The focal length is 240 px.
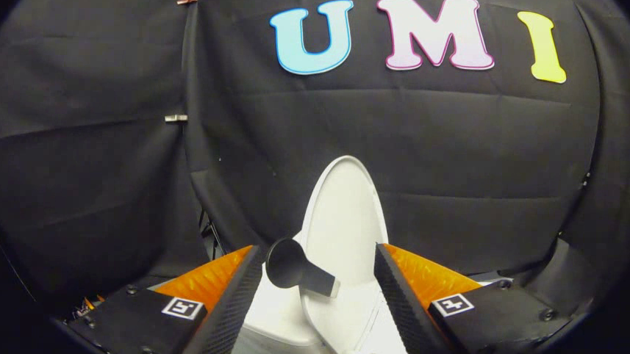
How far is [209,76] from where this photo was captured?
92.5cm

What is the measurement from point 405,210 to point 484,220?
30.9 cm

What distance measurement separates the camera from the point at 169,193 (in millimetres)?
1080

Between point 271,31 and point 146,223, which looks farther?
point 146,223

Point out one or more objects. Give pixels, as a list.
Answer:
- white toilet lid [346, 220]
- dark handle [293, 267]

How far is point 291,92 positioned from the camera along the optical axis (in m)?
0.809

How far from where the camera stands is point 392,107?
69.7cm

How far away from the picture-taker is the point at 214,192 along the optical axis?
3.742ft

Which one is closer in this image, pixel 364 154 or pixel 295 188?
pixel 364 154

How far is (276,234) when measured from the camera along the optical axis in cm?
110.9

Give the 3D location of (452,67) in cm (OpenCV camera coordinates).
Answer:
(42.3, -37.4, 57.6)

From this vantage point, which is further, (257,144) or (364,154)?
(257,144)

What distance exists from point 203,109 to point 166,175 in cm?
42.1

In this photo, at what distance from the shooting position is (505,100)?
54.1cm

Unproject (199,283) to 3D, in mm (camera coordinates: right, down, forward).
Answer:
(-57, 62, 99)

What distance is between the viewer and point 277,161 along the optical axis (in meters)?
0.935

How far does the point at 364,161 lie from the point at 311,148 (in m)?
0.198

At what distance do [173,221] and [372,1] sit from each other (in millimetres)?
1459
